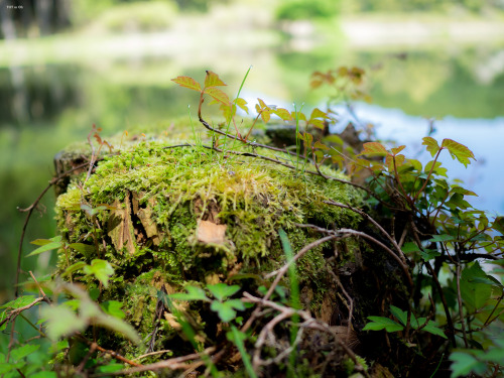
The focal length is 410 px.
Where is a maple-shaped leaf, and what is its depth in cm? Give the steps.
Position in the image: (458, 151)
Opposite edges: (443, 139), (475, 159)
Apparent size = √((475 − 443)² + (159 − 139)²) = 38 px
Real size ≈ 4.8 cm
Depth = focal length × real size ÷ apparent size = 410 × 4.8 ÷ 38 = 51.8 cm
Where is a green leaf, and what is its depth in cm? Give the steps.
Position in the image: (118, 327)
Opposite edges: (97, 316), (141, 341)
Apparent size = √((141 − 97)² + (341 − 316)²) = 51 px
Real size ≈ 4.3 cm
Depth = focal length × real size ÷ apparent size = 410 × 4.3 ÷ 51 = 34.6 cm
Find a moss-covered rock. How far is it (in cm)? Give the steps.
Position in the image: (196, 223)
Opposite edges: (59, 229), (356, 217)
Apparent size = √((356 − 59)² + (229 − 217)²) = 297 px
Real size ≈ 38.0 cm
Depth = focal length × real size ÷ apparent size = 410 × 38.0 ÷ 297 = 52.5 cm
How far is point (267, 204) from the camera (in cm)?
51.4
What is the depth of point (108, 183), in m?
0.55
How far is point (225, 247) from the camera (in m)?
0.46
